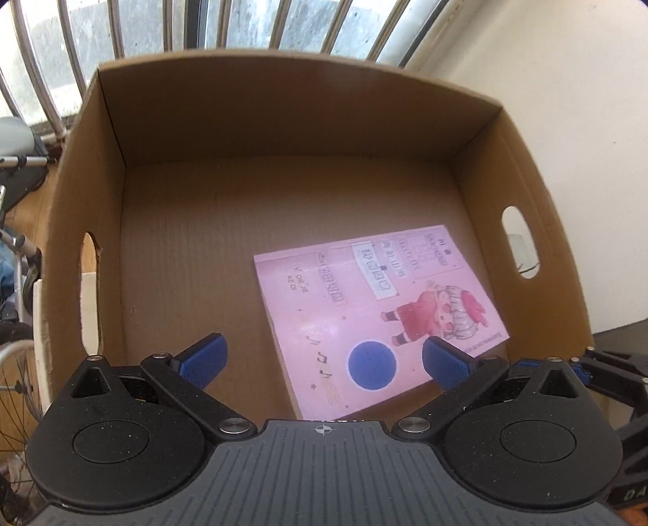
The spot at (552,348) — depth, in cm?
21 cm.
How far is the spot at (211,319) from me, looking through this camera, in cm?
20 cm.
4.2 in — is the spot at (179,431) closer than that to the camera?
Yes.
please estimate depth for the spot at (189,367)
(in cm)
10 cm.
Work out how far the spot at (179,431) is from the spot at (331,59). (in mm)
215 mm.
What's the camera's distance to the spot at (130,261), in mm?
190 mm.
